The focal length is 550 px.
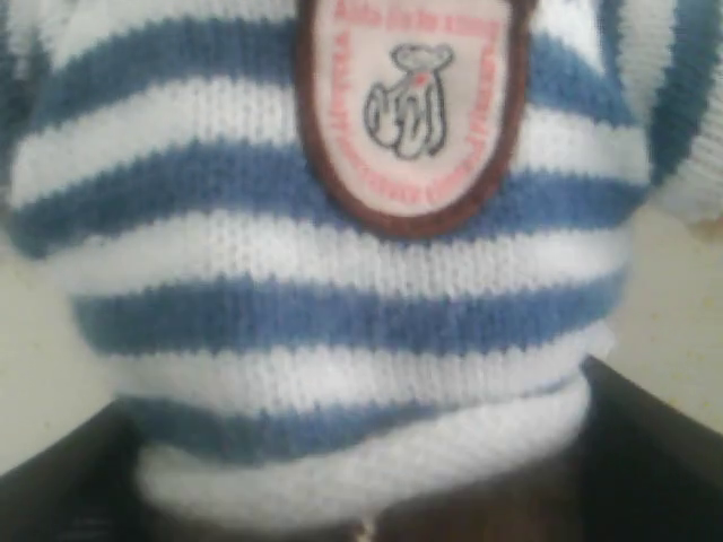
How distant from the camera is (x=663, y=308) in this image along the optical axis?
19.0 cm

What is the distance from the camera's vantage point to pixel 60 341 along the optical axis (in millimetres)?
180

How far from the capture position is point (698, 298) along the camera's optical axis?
18.9cm

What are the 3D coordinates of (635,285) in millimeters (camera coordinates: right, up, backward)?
(92, -13, -188)

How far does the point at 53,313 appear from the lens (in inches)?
7.00

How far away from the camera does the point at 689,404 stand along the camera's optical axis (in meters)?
0.20

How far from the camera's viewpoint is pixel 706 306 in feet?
0.62

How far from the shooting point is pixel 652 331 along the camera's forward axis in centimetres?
19.1

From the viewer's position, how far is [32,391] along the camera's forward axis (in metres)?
0.18

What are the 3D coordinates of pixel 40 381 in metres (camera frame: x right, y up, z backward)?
(-0.103, -0.044, -0.181)

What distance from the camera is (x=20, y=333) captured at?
178 millimetres
